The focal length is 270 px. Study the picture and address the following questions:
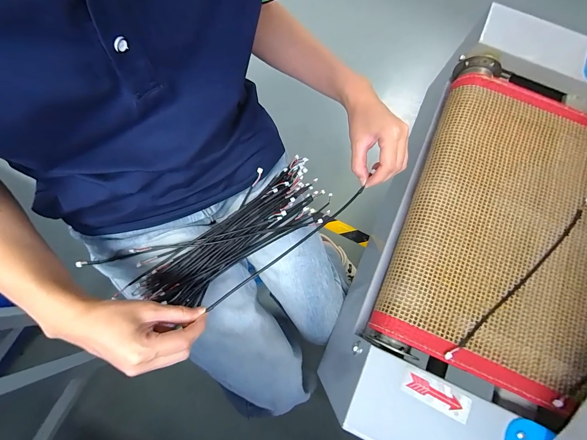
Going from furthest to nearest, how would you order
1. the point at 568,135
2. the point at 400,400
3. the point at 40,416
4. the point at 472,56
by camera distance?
the point at 40,416 > the point at 472,56 > the point at 568,135 > the point at 400,400

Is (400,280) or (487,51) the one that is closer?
(400,280)

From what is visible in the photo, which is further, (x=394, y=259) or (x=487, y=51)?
(x=487, y=51)

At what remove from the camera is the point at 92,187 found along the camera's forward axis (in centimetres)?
28.3

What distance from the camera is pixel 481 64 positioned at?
41.9 cm

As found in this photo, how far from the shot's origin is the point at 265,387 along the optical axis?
405mm

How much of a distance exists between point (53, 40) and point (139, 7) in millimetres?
63

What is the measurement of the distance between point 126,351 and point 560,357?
45.4 cm

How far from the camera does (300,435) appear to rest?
2.714ft

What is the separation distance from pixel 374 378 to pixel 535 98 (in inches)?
17.26

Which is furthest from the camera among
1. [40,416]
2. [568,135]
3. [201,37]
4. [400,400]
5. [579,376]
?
[40,416]

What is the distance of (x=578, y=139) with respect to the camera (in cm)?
38.0

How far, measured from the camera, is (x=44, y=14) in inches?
6.34

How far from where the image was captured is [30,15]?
15.7cm

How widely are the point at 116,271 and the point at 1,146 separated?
0.735 feet

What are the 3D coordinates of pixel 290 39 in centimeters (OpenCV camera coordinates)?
(-0.4, -22.5, 33.9)

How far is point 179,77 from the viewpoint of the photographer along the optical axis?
261 millimetres

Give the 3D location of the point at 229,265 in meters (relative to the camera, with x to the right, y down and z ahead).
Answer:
(-0.092, 0.065, 0.388)

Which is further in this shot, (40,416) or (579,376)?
(40,416)

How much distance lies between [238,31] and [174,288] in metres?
0.311

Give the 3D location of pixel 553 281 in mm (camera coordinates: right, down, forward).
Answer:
(314, 74, 337)

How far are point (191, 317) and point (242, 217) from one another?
0.517 feet

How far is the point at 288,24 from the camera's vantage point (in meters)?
0.334
